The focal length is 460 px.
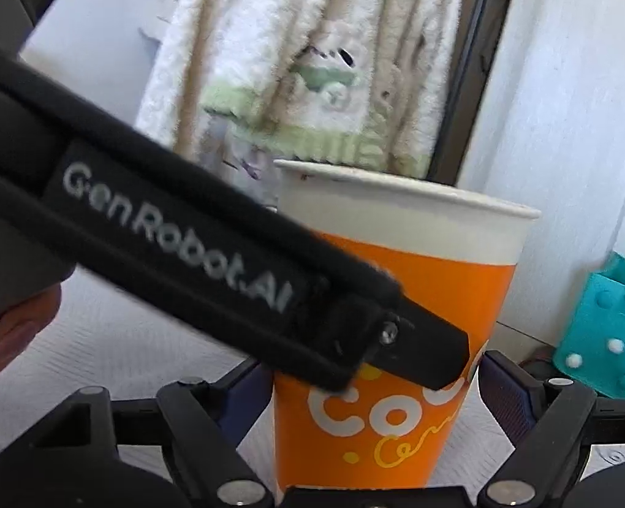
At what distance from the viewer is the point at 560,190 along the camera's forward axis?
78.7 cm

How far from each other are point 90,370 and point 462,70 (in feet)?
3.06

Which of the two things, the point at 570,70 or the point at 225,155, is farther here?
the point at 225,155

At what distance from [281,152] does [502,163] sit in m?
0.45

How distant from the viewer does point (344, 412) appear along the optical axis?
0.11 metres

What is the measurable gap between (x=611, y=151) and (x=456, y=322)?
84.5cm

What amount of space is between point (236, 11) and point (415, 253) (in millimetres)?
700

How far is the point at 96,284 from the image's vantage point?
31.0cm

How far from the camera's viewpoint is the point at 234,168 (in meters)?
1.41

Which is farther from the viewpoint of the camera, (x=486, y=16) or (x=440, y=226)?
(x=486, y=16)

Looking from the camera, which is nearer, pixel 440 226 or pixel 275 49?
pixel 440 226

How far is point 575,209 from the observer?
774 mm

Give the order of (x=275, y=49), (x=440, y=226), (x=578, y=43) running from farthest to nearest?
(x=578, y=43)
(x=275, y=49)
(x=440, y=226)

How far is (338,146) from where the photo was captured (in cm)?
72.9

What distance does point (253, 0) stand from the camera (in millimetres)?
625

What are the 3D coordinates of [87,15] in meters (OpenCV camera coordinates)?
(-0.678, -0.682, 1.078)

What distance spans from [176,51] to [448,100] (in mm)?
567

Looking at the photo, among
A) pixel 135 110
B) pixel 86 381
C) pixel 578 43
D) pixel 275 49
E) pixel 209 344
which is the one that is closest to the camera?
pixel 86 381

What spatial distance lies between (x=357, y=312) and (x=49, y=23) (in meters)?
1.37

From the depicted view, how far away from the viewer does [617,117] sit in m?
0.70

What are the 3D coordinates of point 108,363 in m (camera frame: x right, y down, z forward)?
(-0.117, 0.060, 0.234)

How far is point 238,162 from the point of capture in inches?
53.43

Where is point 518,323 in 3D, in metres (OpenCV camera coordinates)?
(0.424, 0.146, 0.869)
